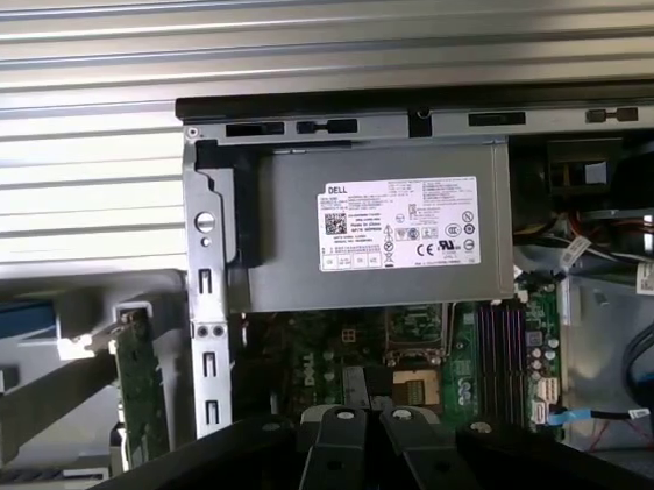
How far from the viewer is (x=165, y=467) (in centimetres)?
9.0

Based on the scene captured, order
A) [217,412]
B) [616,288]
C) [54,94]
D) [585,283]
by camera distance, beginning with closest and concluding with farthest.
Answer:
[217,412] < [616,288] < [585,283] < [54,94]

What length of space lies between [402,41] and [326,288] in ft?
0.793

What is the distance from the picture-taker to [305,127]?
0.693 feet

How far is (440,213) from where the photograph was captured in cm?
22.4

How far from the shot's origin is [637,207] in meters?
0.269

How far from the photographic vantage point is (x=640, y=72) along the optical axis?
0.365 m

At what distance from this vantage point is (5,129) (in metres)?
0.375

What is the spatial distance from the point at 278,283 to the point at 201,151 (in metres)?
0.071

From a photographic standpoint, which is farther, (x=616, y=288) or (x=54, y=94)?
(x=54, y=94)

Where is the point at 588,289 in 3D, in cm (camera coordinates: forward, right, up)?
(37.9, 21.7, -3.7)

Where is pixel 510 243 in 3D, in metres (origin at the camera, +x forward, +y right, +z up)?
(0.224, 0.090, 0.001)

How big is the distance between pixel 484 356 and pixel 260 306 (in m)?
0.221

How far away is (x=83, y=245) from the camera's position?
1.240ft

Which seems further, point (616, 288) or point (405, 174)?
point (616, 288)

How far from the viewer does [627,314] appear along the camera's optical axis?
0.384 m

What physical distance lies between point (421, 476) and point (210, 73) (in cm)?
35.7

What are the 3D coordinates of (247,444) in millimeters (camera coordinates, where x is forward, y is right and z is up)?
(101, -17, -44)

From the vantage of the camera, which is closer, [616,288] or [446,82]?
[616,288]

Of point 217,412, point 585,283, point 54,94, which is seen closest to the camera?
point 217,412

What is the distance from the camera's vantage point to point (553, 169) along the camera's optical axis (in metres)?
0.232

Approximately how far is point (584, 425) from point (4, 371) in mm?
483

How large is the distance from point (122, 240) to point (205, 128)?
207 mm
